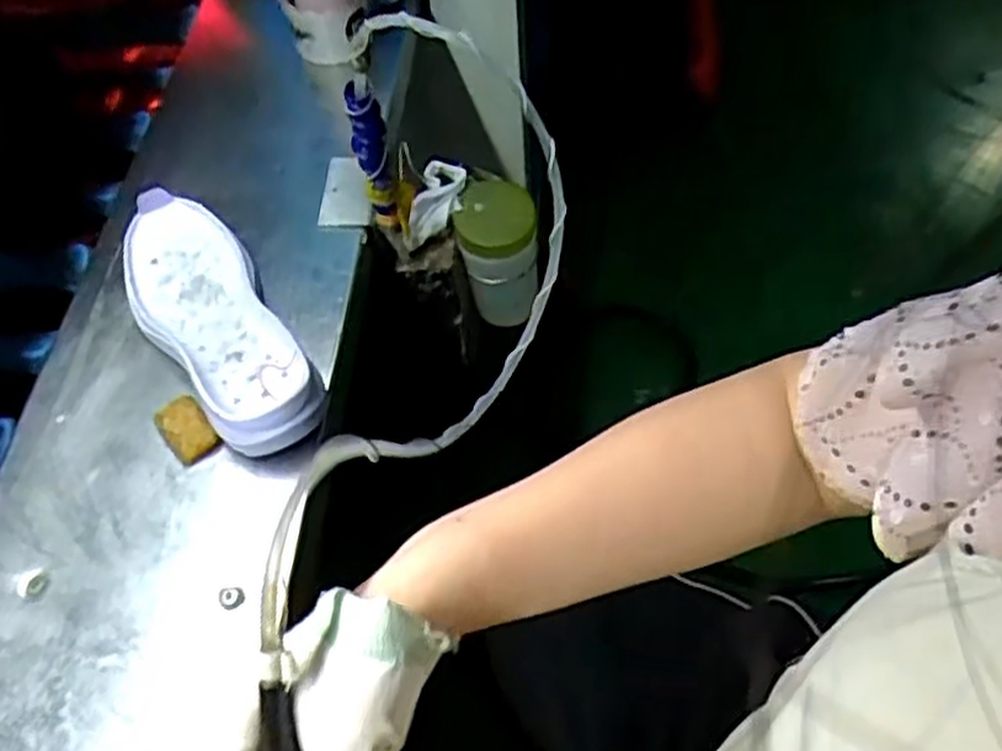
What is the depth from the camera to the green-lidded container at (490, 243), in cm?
86.7
